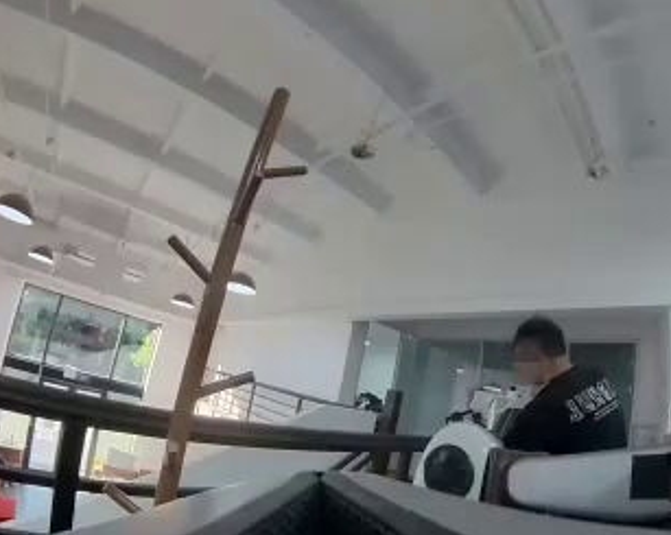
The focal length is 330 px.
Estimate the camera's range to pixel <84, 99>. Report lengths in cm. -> 321.0 centimeters
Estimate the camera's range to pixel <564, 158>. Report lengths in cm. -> 284.9 centimeters
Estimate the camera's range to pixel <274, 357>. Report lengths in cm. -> 555.7 centimeters
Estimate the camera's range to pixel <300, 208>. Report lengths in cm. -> 480.5 centimeters
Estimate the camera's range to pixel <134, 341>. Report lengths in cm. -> 594.0 centimeters
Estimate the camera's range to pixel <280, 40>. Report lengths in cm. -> 262.7 centimeters
